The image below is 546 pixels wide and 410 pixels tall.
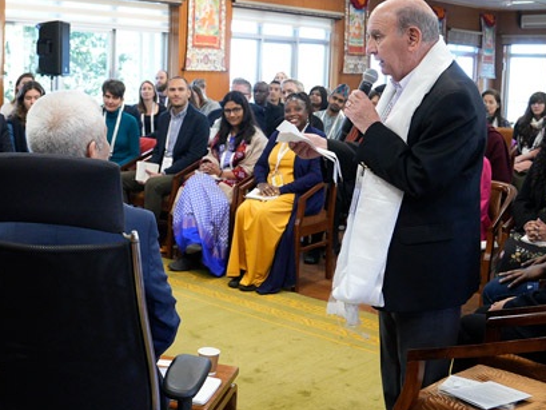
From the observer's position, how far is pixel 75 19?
9.14 meters

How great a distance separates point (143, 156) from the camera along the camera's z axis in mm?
7055

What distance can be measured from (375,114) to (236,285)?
3.24 m

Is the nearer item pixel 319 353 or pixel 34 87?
pixel 319 353

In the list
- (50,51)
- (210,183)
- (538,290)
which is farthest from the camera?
(50,51)

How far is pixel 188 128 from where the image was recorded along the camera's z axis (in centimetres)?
639

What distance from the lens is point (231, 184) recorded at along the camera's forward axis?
20.0ft

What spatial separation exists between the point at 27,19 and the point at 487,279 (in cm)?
574

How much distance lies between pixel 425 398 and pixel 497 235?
2.95 metres

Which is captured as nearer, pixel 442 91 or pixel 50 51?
pixel 442 91

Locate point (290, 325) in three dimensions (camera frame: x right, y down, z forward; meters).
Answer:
(0.10, 0.68, 4.75)

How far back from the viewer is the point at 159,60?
1032 centimetres

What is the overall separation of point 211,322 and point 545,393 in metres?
2.46

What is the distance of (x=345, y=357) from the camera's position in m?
4.23

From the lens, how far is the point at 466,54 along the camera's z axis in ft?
53.8

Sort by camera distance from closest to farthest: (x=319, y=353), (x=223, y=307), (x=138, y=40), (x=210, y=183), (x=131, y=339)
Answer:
1. (x=131, y=339)
2. (x=319, y=353)
3. (x=223, y=307)
4. (x=210, y=183)
5. (x=138, y=40)

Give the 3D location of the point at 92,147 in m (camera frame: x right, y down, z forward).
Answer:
(-0.45, -0.14, 2.04)

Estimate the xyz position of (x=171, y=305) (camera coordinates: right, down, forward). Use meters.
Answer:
(-0.25, 0.25, 2.02)

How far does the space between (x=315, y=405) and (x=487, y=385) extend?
121cm

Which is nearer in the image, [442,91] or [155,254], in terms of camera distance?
[155,254]

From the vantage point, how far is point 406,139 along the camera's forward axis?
2.48 metres

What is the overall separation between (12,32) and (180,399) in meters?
7.46

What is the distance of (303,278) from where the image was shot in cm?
592
